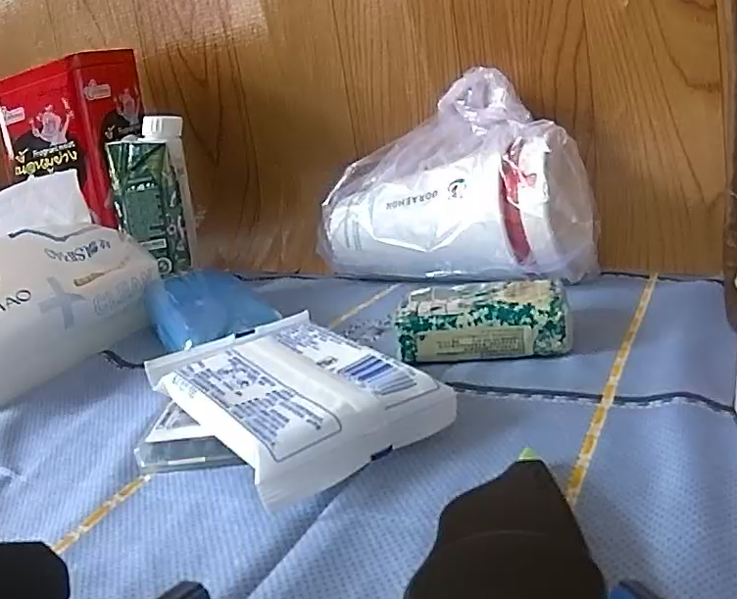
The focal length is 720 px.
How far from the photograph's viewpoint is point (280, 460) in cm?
22.8

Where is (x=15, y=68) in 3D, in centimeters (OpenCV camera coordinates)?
(-34.4, -23.9, 64.1)

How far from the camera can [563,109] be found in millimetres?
492

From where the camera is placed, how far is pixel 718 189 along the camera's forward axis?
447 millimetres

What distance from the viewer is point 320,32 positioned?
1.770 ft

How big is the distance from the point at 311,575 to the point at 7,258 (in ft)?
0.947

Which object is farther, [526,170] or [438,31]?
[438,31]

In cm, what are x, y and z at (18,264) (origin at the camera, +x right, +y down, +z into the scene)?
(-20.0, -2.7, 38.9)

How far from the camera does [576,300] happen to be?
0.391 meters

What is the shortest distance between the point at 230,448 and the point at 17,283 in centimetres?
20.5

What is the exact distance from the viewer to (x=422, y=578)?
163 mm

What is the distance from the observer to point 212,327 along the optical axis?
35.2 centimetres

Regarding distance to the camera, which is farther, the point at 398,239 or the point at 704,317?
the point at 398,239

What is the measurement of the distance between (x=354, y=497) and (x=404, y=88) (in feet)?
1.216

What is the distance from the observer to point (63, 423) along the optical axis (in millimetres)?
333

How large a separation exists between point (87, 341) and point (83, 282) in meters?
0.034

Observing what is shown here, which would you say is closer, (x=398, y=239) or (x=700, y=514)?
(x=700, y=514)

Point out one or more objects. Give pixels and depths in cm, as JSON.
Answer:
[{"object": "white wipes pack", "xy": [308, 401], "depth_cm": 25.5}, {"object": "small green-patterned tissue packet", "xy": [484, 324], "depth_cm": 32.0}]
